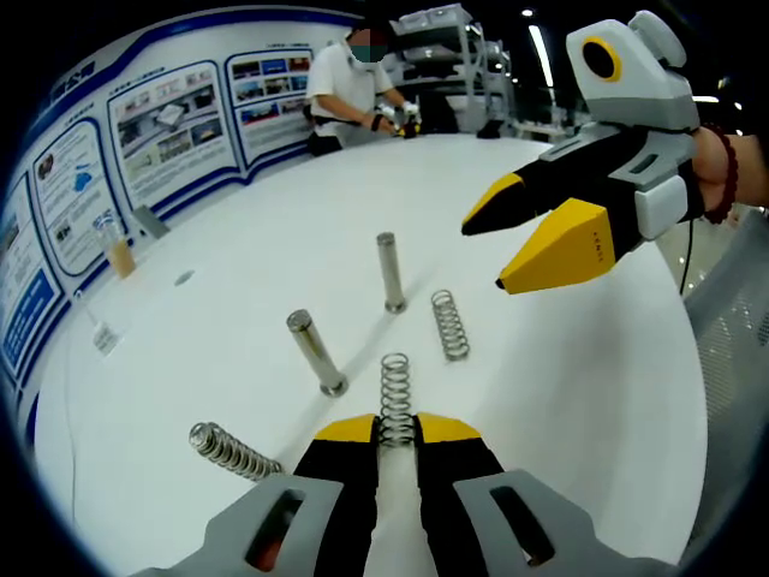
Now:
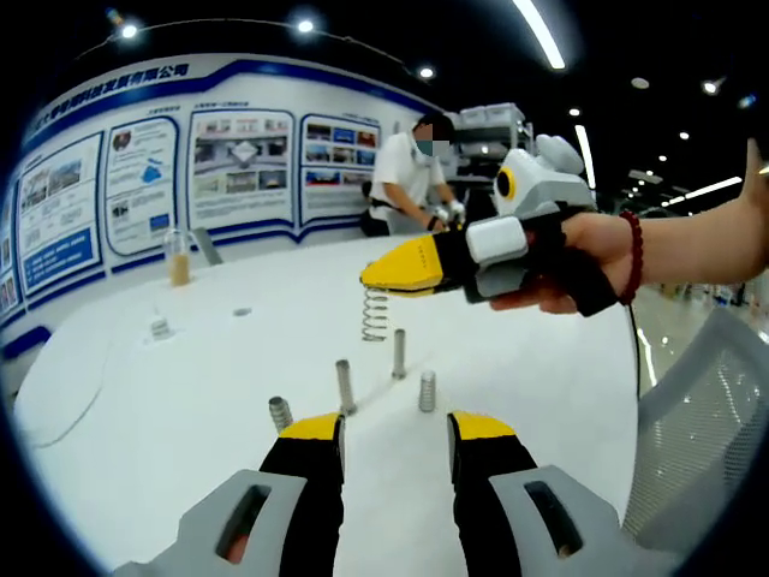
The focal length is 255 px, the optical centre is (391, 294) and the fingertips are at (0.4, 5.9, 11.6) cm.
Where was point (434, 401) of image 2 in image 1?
[462, 337]
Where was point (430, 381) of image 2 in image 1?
[447, 306]
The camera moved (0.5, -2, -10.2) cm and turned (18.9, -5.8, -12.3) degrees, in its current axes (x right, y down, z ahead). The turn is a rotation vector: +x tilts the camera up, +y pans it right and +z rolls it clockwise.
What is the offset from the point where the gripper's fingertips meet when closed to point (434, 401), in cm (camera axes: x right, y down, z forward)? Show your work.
Match in image 1: (462, 337)
Lens distortion: too large to triangulate
Estimated depth: about 23.4 cm
Right of the camera: about 4.3 cm
Down from the camera: about 10.5 cm
From the fingertips = (right, down, depth) - fingertips = (4.3, 10.5, 23.4) - (0.4, 5.9, 11.6) = (3.9, 4.6, 11.8) cm
Between the fingers? no
